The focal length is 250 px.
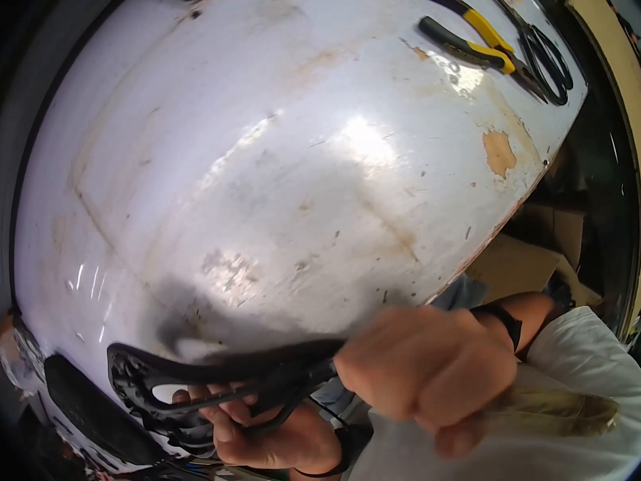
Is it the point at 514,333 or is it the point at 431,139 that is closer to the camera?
the point at 431,139

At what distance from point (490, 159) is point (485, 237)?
0.067 meters

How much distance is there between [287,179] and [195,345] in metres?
0.167

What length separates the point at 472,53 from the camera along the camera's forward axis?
12.7cm

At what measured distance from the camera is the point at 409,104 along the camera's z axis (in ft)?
0.496

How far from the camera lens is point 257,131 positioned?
0.153 metres

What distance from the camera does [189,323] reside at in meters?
0.186

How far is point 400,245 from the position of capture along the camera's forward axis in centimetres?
17.6

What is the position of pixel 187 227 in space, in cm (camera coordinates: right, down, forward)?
(-9.9, -0.9, 16.5)

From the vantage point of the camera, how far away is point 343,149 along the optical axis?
6.24 inches

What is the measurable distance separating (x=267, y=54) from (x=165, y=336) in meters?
0.251

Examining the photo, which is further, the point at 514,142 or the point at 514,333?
the point at 514,333

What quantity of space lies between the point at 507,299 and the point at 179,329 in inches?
13.58

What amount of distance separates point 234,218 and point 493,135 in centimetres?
21.9

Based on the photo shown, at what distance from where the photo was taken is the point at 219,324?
0.614 feet

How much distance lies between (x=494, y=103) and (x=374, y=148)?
126 mm

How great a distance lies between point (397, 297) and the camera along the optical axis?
18.7cm

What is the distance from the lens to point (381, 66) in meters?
0.143

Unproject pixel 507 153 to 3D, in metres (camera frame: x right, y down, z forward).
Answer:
(0.162, -0.076, 0.160)

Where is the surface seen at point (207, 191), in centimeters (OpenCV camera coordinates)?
(-8.1, -3.4, 16.1)
